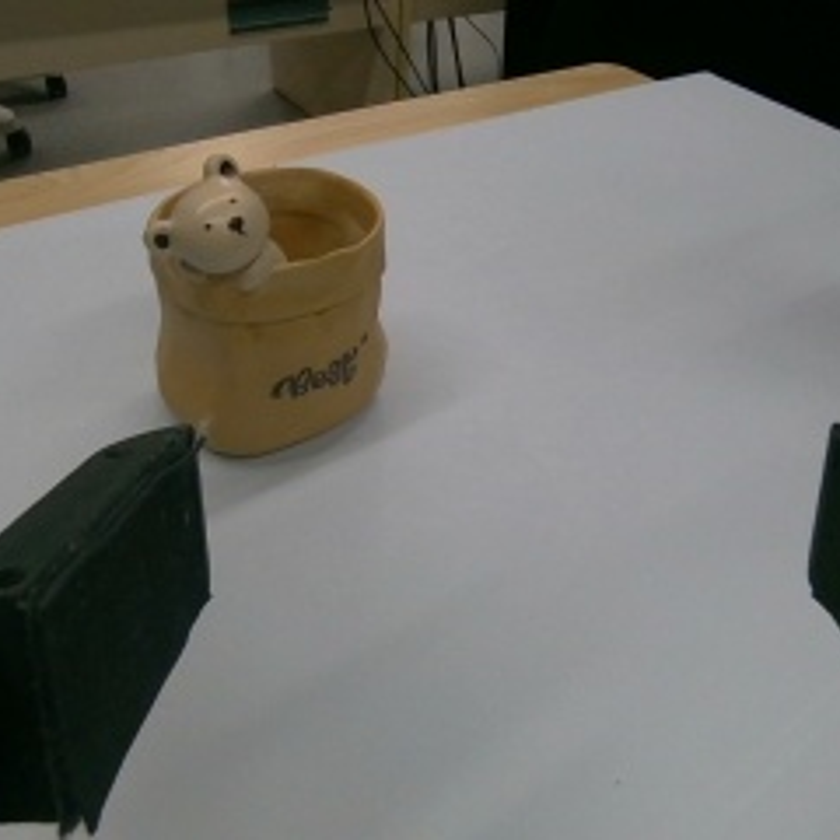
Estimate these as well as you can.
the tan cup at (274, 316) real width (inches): 2.8
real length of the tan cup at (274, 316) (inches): 4.0
